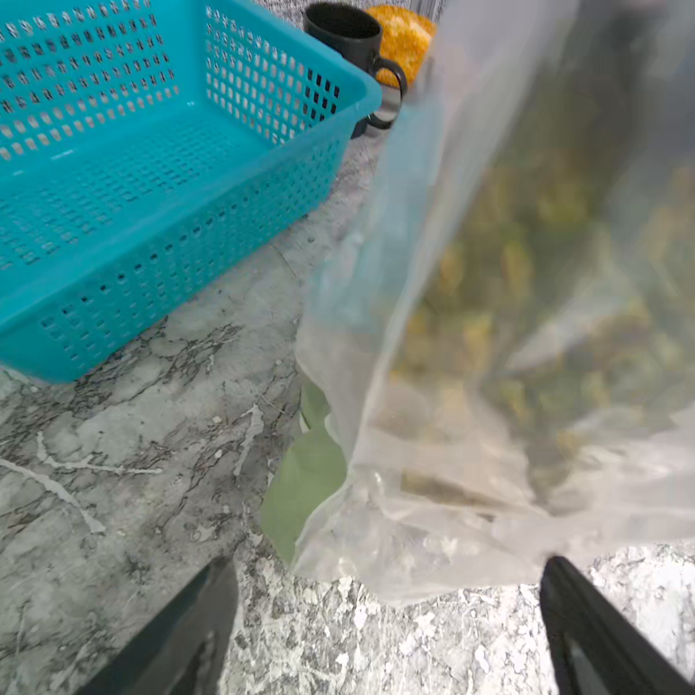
With the gripper as reference, the teal basket seen at (63, 157) sits to the left.
Right now, the black mug seen at (360, 47) is 44.2 cm from the gripper tips.
The remaining forward travel before the fingers are even with the teal basket seen at (63, 157) is 32.7 cm.
